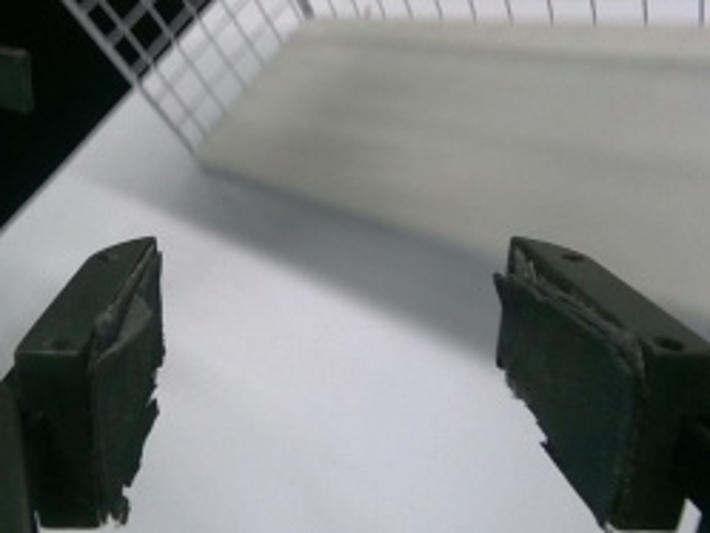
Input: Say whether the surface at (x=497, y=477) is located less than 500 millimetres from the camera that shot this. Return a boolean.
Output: true
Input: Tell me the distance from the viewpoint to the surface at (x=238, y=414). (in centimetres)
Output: Maybe 31.9 centimetres.
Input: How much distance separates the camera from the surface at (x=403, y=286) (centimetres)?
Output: It's about 32.4 centimetres away.
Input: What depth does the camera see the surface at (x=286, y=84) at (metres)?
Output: Somewhere near 0.451 metres.
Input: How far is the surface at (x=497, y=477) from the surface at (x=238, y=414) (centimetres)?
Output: Straight line: 13.2 centimetres.
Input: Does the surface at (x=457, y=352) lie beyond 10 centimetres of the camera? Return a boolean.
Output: true
